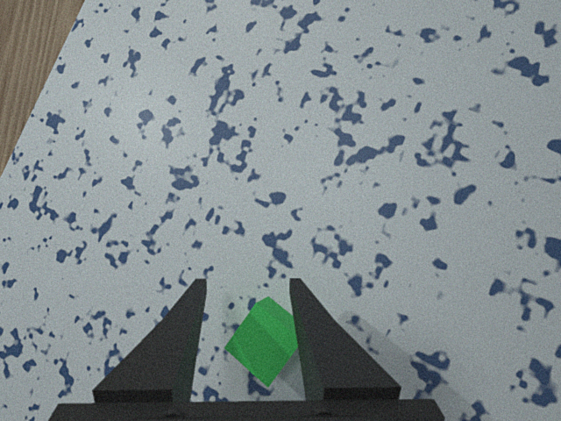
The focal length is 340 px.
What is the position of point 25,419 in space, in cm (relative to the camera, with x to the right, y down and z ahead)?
(-15.4, 12.6, 19.3)

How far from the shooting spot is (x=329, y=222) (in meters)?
0.175

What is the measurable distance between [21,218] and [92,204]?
5.6cm

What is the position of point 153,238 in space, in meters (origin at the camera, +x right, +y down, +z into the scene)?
(-0.074, 0.016, 0.192)

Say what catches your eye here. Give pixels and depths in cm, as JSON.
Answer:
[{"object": "cube", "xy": [264, 340], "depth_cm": 14.8}]

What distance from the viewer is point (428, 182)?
16.9cm

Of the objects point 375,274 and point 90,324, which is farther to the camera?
point 90,324

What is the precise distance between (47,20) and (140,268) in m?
0.197

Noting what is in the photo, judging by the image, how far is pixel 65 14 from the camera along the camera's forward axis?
0.229m

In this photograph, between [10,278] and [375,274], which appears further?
[10,278]

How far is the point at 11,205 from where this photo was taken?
8.45 inches

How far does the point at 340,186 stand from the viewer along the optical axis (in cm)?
17.6

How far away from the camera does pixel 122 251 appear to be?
19.5cm

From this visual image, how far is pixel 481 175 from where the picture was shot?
0.165 metres

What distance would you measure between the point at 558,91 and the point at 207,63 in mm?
177

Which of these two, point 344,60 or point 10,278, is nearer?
point 344,60

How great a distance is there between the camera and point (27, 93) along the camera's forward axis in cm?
22.7

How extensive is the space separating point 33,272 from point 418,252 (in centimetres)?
22.8
